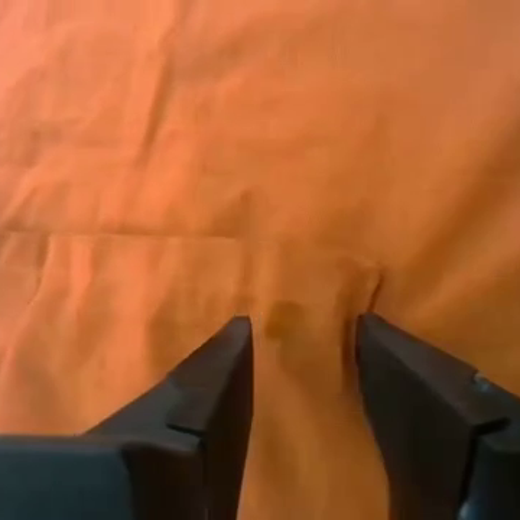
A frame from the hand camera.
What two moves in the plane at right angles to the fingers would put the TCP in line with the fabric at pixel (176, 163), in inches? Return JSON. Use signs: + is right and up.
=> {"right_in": -1.4, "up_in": 1.4}
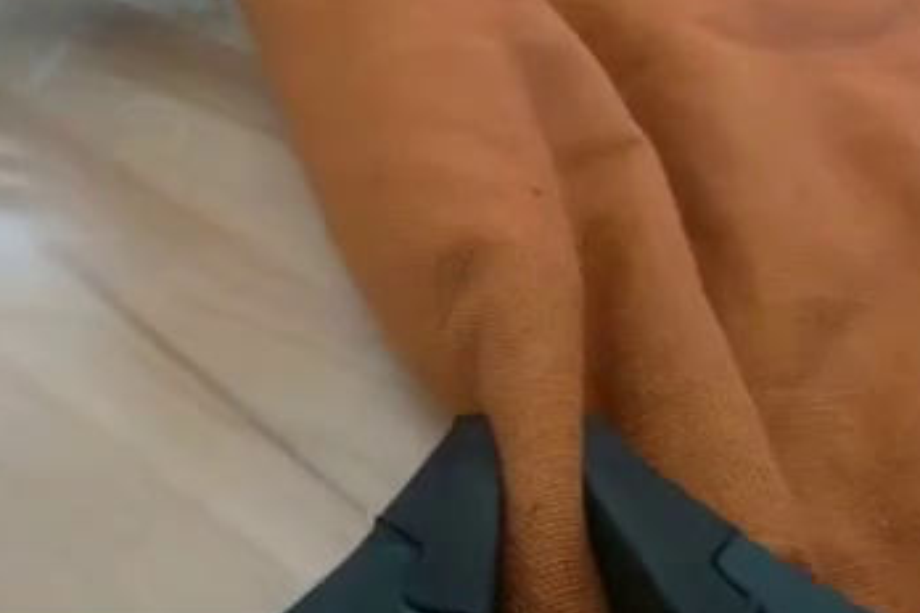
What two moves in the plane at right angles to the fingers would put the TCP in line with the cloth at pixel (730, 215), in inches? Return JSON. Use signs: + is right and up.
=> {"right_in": 1.3, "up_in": 0.8}
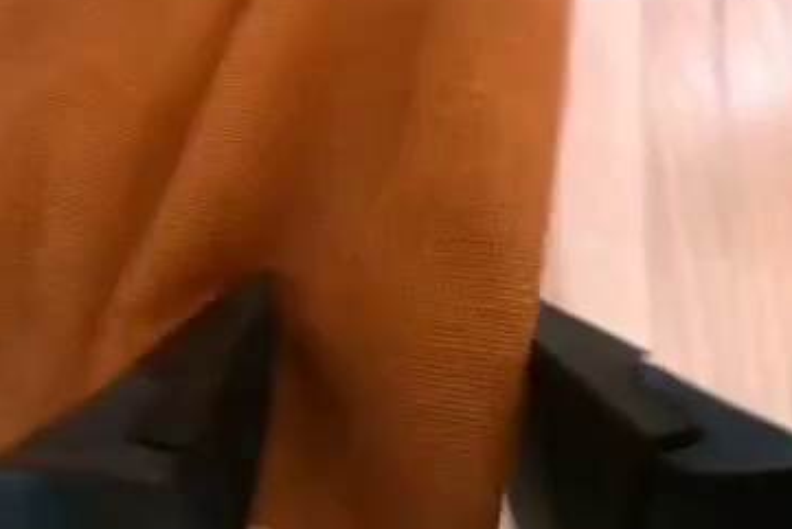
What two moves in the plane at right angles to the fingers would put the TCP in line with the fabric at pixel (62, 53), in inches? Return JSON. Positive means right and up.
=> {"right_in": -1.7, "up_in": 1.5}
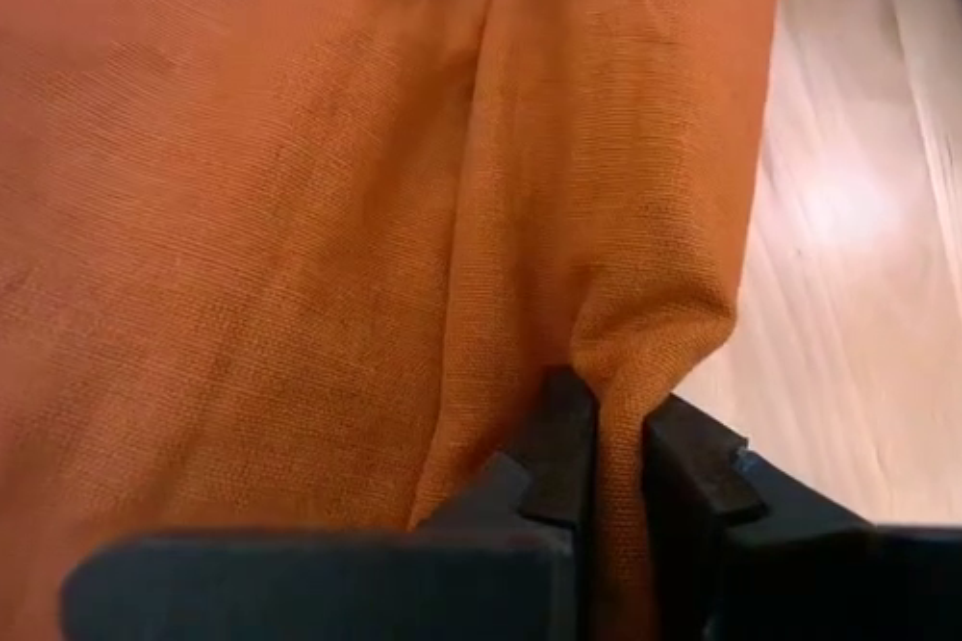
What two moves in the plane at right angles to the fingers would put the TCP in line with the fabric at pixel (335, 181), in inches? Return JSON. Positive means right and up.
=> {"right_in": -1.7, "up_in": 1.5}
